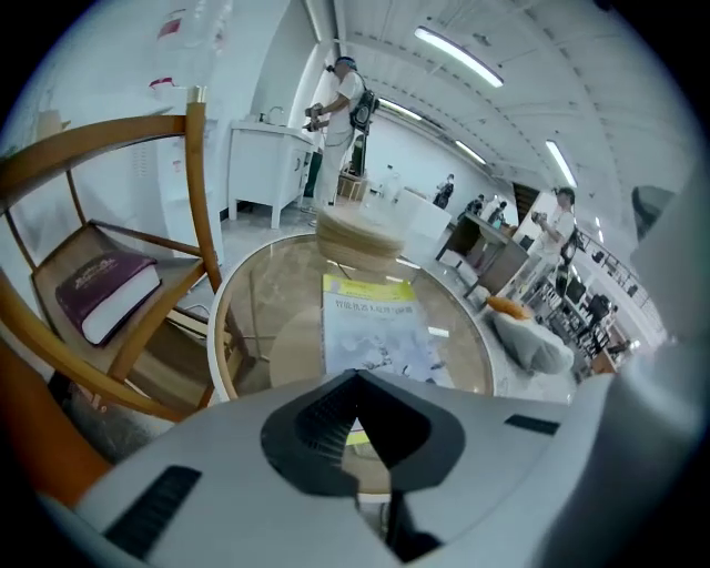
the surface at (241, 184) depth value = 1.1 meters
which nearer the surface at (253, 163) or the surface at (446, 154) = the surface at (253, 163)
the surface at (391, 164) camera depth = 4.7 meters
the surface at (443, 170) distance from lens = 4.5 meters
